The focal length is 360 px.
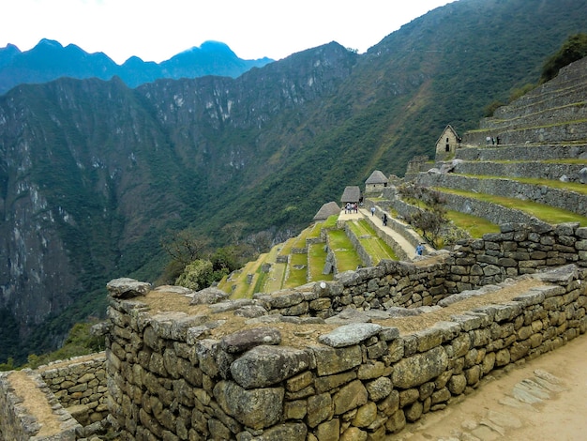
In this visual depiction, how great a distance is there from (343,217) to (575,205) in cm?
2657

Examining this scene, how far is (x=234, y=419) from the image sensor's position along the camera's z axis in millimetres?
3047

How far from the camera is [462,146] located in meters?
38.6

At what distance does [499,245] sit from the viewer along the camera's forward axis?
7949 mm

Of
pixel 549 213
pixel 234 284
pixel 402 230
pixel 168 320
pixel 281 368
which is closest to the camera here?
pixel 281 368

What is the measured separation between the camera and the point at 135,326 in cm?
500

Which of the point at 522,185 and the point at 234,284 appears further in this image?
the point at 234,284

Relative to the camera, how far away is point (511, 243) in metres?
7.79

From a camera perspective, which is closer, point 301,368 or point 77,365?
point 301,368

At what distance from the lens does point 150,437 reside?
4.74m

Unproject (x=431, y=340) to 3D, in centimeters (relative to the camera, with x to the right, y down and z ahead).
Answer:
(149, 128, 389)

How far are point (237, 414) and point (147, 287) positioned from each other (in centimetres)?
355

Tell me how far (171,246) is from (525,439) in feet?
178

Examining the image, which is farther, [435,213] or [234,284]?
[234,284]

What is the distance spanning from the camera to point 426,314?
477 centimetres

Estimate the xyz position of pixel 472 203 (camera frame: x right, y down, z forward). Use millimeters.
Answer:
(9576, -930, 19438)

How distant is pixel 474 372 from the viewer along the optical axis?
433 cm

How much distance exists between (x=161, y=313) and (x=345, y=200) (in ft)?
168

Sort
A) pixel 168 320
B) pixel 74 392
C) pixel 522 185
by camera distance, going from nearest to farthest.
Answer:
pixel 168 320
pixel 74 392
pixel 522 185

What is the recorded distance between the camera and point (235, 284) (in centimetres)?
3011

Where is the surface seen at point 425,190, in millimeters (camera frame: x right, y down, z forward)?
(9095, -2104, 25031)

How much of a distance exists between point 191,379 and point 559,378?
4628 millimetres

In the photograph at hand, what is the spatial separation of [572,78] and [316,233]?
89.0ft
